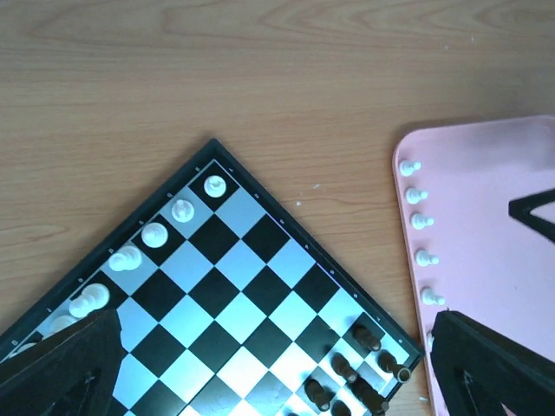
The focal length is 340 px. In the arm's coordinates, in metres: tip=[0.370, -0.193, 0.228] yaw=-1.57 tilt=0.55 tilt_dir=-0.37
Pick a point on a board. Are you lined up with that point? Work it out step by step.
Board: at (236, 312)
Going straight down, the gripper lands at: (226, 267)
Gap right in the picture ≈ 0.009 m
Gap up in the picture ≈ -0.038 m
Picture right, in the arm's axes = (cos(yaw), sin(yaw)) = (cos(-1.57), sin(-1.57)) = (0.001, -1.000)
Picture up, in the arm's axes = (-sin(yaw), cos(yaw)) = (1.000, 0.001)
Move = gap right * picture right + gap up * picture up = 0.009 * (0.001, -1.000) + (-0.038) * (1.000, 0.001) = (-0.038, -0.009) m
New position = tip + move = (0.370, -0.193) + (-0.038, -0.009) = (0.332, -0.202) m
Length of the move = sqrt((-0.038)^2 + (-0.009)^2) = 0.039 m
Lined up (within 0.02 m)? 0.039 >= 0.02, so no
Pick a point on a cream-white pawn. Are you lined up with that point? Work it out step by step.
Cream-white pawn: at (154, 233)
Going straight down, the gripper lands at: (226, 267)
Gap right in the picture ≈ -0.058 m
Gap up in the picture ≈ 0.028 m
Picture right, in the arm's axes = (cos(yaw), sin(yaw)) = (cos(-1.57), sin(-1.57)) = (0.001, -1.000)
Picture up, in the arm's axes = (-sin(yaw), cos(yaw)) = (1.000, 0.001)
Move = gap right * picture right + gap up * picture up = -0.058 * (0.001, -1.000) + 0.028 * (1.000, 0.001) = (0.028, 0.058) m
New position = tip + move = (0.370, -0.193) + (0.028, 0.058) = (0.398, -0.135) m
Length of the move = sqrt(0.028^2 + 0.058^2) = 0.064 m
Lined up (within 0.02 m)? 0.064 >= 0.02, so no
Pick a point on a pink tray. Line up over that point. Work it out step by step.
Pink tray: at (492, 275)
Going straight down, the gripper lands at: (226, 267)
Gap right in the picture ≈ 0.280 m
Gap up in the picture ≈ -0.014 m
Picture right, in the arm's axes = (cos(yaw), sin(yaw)) = (cos(-1.57), sin(-1.57)) = (0.001, -1.000)
Picture up, in the arm's axes = (-sin(yaw), cos(yaw)) = (1.000, 0.001)
Move = gap right * picture right + gap up * picture up = 0.280 * (0.001, -1.000) + (-0.014) * (1.000, 0.001) = (-0.014, -0.280) m
New position = tip + move = (0.370, -0.193) + (-0.014, -0.280) = (0.356, -0.473) m
Length of the move = sqrt((-0.014)^2 + (-0.280)^2) = 0.280 m
Lined up before the move (within 0.02 m)? 0.280 >= 0.02, so no
